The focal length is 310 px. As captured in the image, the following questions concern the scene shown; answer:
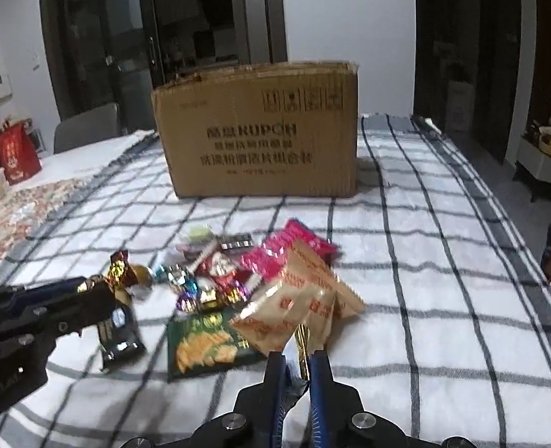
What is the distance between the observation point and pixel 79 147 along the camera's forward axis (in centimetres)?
92.7

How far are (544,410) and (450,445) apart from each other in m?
0.16

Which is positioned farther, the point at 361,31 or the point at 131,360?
the point at 361,31

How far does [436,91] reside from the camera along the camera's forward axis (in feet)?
10.01

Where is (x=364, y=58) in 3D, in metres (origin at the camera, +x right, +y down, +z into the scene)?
(0.386, -0.779, 1.271)

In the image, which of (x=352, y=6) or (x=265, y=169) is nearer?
(x=265, y=169)

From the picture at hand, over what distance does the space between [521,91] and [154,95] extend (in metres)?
2.70

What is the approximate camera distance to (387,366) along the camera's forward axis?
0.580 feet

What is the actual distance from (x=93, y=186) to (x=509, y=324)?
65.4 cm

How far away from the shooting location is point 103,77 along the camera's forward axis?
64.83 inches

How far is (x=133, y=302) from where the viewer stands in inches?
10.04

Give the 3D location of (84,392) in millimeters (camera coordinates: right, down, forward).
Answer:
(-146, 117, 178)

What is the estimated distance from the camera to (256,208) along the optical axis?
0.37 m

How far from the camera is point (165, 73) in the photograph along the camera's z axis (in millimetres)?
1602

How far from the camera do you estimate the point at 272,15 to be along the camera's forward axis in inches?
48.92

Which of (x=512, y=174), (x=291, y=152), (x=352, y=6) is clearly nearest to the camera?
(x=291, y=152)

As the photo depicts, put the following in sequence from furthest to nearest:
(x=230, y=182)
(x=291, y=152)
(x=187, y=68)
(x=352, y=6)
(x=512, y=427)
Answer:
(x=187, y=68), (x=352, y=6), (x=230, y=182), (x=291, y=152), (x=512, y=427)

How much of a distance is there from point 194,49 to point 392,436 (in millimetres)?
4272

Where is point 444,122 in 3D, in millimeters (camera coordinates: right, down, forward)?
(1837, -1206, 3027)

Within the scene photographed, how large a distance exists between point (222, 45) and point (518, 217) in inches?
140.74

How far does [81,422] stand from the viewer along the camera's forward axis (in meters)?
0.16

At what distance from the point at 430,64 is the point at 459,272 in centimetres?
371.8
